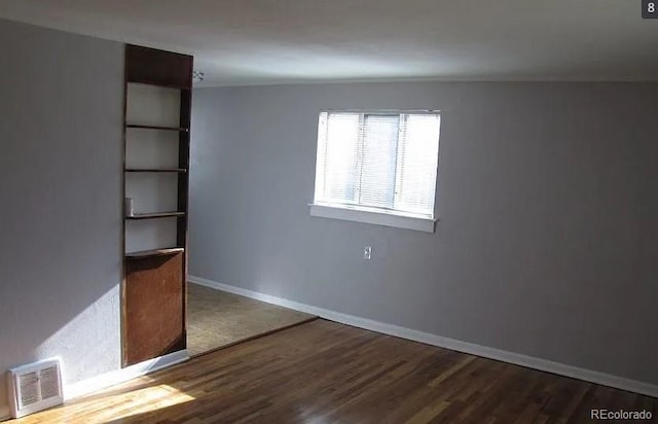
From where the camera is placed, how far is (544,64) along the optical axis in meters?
3.62

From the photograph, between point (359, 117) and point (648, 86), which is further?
point (359, 117)

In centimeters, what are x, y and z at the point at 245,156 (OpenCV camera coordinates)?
(-85, -55, 584)

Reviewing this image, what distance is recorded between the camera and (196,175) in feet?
20.7

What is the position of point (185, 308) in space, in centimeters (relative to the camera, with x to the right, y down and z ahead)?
(-102, 68, 411)

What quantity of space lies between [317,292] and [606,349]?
2.49 metres

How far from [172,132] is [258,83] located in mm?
1865

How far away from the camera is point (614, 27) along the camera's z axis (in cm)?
249

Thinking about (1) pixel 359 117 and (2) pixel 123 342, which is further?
(1) pixel 359 117

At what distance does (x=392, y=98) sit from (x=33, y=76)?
279 centimetres

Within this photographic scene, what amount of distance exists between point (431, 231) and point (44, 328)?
2.90 meters

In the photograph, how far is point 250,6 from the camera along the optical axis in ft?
8.21

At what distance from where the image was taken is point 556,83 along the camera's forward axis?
4.17m

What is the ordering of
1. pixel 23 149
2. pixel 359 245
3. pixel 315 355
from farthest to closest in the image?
pixel 359 245, pixel 315 355, pixel 23 149

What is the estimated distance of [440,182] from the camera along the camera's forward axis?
4715 millimetres

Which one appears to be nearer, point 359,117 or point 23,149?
point 23,149

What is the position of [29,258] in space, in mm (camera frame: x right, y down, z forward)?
(-1658, 259, 3203)

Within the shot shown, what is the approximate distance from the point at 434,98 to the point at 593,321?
2072 mm

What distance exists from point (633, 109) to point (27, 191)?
12.6 ft

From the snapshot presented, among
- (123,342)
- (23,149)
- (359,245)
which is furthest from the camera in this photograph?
(359,245)

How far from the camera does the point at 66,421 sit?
3.15 metres

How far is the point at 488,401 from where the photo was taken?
3.71m

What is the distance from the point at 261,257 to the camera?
19.1 feet
